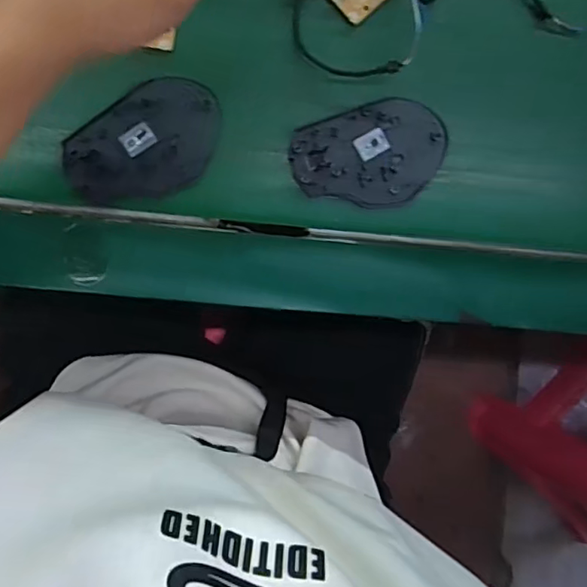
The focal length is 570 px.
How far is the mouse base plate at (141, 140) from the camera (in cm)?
39.2
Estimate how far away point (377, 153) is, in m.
0.403
